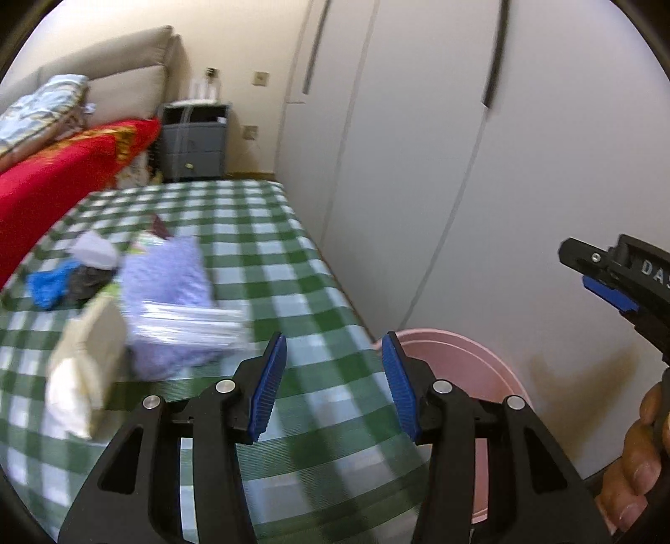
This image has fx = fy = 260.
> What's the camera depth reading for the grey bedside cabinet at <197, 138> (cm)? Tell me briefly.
Roughly 92.7 centimetres from the viewpoint.
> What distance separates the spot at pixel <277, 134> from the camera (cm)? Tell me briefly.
Close to 137.6 centimetres.
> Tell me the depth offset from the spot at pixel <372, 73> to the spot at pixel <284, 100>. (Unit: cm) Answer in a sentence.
The spot at pixel <284, 100> is 76.0 centimetres farther back.
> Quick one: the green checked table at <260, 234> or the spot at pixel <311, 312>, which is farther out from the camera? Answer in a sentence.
The green checked table at <260, 234> is the farther one.
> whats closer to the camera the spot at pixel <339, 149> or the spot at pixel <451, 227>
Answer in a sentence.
I'd say the spot at pixel <451, 227>.
